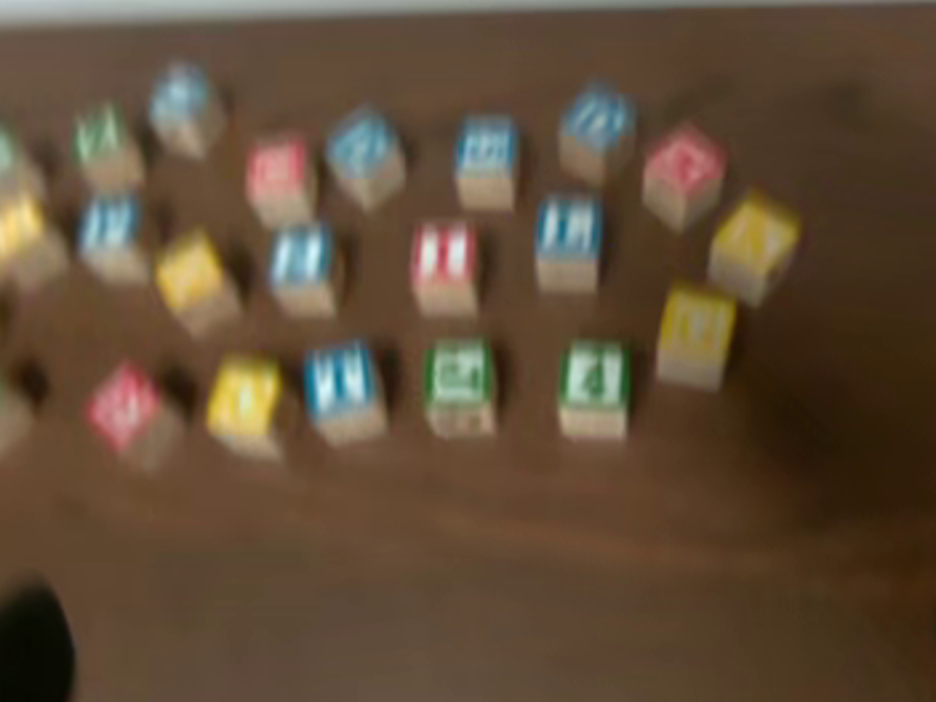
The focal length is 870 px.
Given the gripper's current pointing direction, how far ahead of the fingertips is the block seen at (x=689, y=161)? -> 36.0 cm
The wooden cube seen at (x=694, y=334) closer than 10 cm to the fingertips? Write 1 for yes and 0 for no. -> 0
how much to nudge the hand left or right for the block seen at (x=689, y=161) -> 10.3 cm to the right
